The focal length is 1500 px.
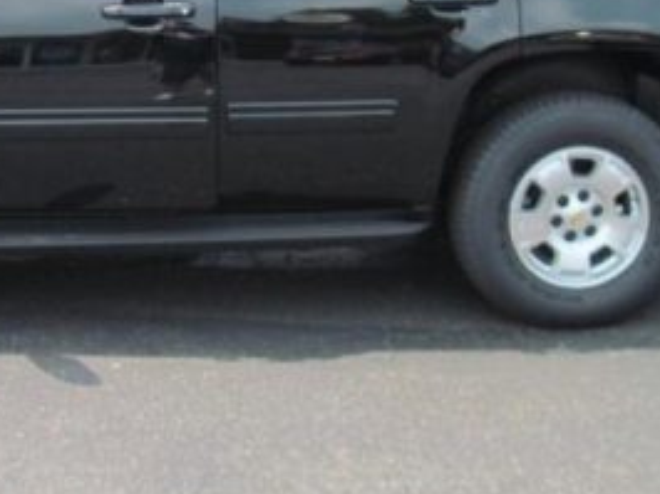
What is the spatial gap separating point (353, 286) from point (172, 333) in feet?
3.10

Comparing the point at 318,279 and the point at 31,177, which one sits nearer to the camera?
the point at 31,177

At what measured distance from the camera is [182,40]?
4875 millimetres

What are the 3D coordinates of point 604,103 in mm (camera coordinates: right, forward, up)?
(949, 5317, 504)

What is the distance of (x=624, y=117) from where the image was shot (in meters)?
5.28

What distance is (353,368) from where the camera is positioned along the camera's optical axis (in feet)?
16.2

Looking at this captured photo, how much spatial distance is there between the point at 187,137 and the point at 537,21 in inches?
49.2

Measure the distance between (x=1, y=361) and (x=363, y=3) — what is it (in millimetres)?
1684

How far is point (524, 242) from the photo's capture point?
5.29m

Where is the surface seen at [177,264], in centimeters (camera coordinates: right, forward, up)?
(-62, 607, -7)

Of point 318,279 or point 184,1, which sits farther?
point 318,279

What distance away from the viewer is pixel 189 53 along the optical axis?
4.89 m

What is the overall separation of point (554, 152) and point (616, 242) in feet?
1.29

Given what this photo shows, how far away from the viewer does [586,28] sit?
516cm

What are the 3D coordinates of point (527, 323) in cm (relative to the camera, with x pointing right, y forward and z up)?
(69, 540, -26)

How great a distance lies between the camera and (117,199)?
5.01 meters

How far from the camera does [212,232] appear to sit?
5087 millimetres

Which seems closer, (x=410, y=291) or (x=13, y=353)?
(x=13, y=353)

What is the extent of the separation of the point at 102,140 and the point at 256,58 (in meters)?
0.58

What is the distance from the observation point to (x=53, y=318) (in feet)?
17.4

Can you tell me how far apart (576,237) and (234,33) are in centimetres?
141
